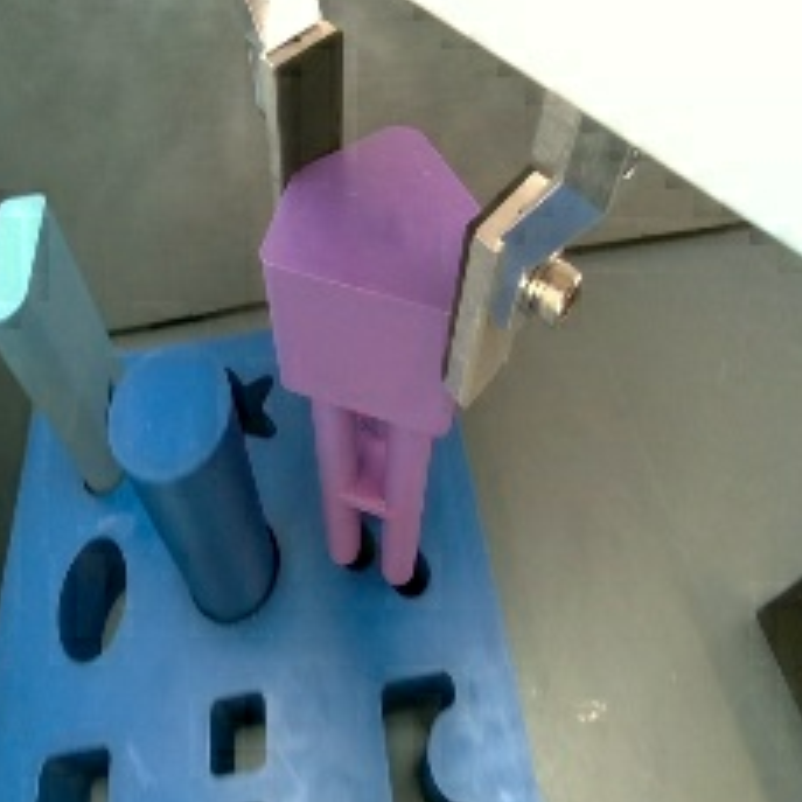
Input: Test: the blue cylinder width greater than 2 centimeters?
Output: Yep
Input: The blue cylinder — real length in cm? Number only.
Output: 10.1
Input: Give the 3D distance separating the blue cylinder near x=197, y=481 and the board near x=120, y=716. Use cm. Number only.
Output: 11.4
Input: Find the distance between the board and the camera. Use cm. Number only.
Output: 23.2
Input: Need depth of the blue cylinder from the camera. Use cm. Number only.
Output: 17.3
